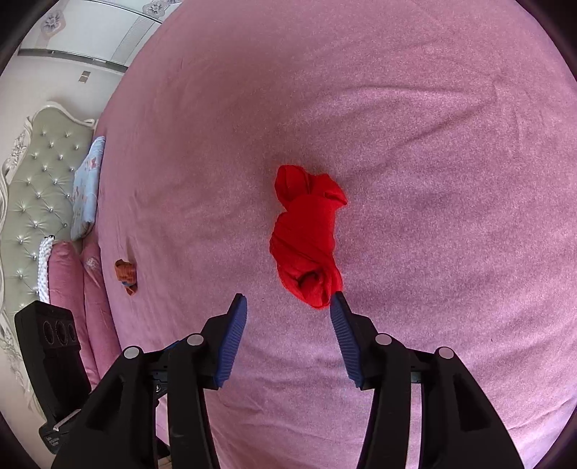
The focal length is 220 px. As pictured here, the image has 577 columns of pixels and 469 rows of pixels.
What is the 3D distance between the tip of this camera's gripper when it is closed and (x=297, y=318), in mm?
56

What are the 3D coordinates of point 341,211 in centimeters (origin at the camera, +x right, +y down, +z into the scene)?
(3.9, -2.2, 15.6)

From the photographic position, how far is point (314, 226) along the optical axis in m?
0.132

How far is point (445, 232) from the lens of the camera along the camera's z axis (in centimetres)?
11.7

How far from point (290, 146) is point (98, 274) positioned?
0.852m

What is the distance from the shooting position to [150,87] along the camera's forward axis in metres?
0.405

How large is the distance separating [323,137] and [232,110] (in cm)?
12.6

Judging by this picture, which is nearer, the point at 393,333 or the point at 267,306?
the point at 393,333

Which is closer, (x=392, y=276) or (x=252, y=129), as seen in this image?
(x=392, y=276)

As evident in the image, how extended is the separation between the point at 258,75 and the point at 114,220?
56.3 cm

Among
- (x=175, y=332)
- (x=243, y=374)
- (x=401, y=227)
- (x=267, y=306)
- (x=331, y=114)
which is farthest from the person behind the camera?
(x=175, y=332)

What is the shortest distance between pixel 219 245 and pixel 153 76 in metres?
0.599

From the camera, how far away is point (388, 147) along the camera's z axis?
135 mm

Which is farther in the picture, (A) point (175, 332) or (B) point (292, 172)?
(A) point (175, 332)

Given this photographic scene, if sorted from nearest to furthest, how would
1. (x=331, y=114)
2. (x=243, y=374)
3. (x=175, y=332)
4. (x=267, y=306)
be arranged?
(x=331, y=114) → (x=267, y=306) → (x=243, y=374) → (x=175, y=332)

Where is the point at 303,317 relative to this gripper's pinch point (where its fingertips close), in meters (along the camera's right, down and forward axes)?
(0.012, 0.026, 0.046)

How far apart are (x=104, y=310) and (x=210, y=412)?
0.620m

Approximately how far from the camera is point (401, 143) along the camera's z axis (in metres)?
0.130

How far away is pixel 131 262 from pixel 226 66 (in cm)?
43.7

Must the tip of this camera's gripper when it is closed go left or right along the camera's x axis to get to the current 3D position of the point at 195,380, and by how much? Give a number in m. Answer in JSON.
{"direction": "left", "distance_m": 0.030}

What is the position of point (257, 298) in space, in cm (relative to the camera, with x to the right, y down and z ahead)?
(-2.8, 5.2, 20.1)

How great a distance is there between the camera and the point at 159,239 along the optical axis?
1.024 feet

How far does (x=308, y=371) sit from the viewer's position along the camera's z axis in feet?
0.568

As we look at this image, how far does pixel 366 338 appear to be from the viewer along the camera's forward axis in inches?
3.09

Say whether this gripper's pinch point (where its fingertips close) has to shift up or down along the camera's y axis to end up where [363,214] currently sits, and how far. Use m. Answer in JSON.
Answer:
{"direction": "up", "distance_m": 0.056}

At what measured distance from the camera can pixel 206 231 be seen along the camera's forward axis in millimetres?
240

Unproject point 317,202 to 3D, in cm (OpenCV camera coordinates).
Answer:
(1.9, -2.5, 13.6)
